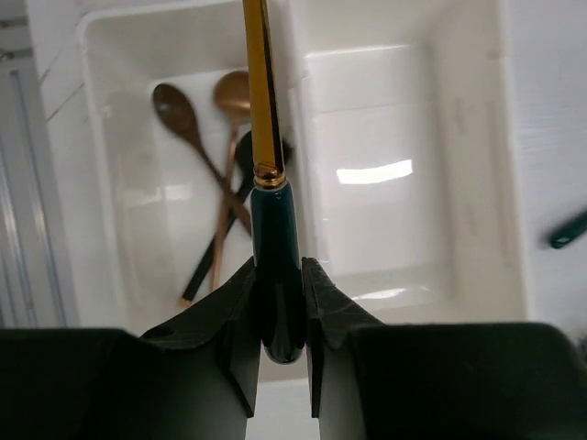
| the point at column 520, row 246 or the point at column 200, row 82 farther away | The point at column 200, row 82 |
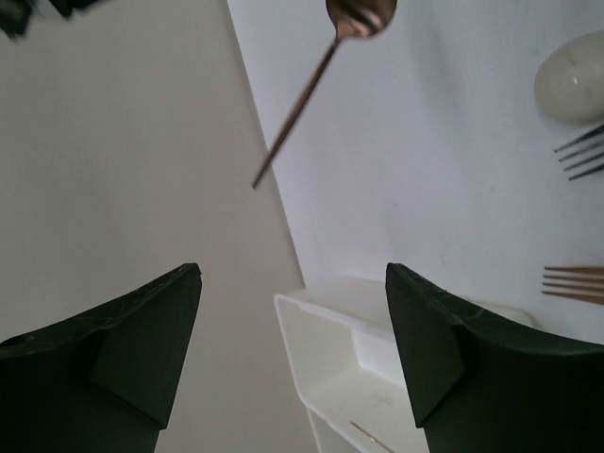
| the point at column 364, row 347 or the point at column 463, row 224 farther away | The point at column 364, row 347 |
